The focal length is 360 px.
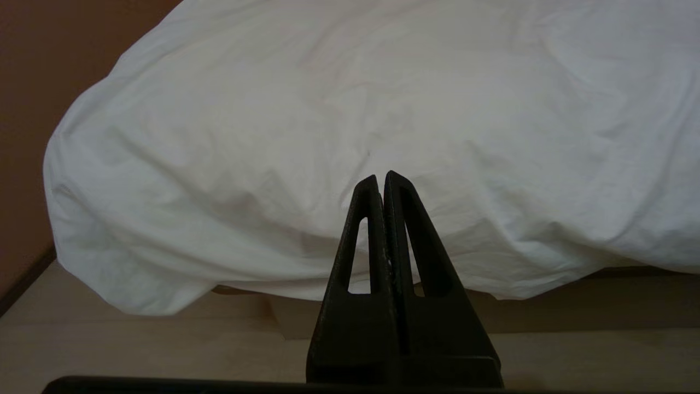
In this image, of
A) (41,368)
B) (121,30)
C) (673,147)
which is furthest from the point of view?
(121,30)

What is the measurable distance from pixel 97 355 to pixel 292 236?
0.813 meters

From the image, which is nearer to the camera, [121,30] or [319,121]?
[319,121]

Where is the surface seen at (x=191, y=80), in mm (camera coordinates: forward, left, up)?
(508, 230, 173)

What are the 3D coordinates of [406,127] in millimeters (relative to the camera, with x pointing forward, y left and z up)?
(418, -65, 86)

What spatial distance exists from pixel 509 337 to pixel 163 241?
2.476 ft

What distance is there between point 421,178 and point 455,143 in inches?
2.14

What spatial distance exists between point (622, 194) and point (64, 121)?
683mm

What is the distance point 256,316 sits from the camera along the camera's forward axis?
927 millimetres

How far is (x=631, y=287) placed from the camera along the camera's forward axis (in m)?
0.701

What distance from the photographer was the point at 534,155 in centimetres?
39.0

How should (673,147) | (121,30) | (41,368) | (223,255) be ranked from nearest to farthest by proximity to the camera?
(673,147) → (223,255) → (41,368) → (121,30)

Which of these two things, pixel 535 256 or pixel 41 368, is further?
pixel 41 368

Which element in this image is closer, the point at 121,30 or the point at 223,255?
the point at 223,255

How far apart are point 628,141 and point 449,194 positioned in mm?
210

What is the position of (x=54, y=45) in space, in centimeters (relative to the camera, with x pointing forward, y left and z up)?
(128.7, 108.7, 56.8)

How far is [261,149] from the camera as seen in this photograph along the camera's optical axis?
1.413ft

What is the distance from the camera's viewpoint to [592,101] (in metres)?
0.420

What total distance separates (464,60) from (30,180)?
1402 mm

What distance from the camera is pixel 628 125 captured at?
39.9 cm

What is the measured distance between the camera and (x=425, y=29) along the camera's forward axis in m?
0.567

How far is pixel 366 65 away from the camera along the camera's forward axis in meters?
0.506

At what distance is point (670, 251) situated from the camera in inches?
15.42
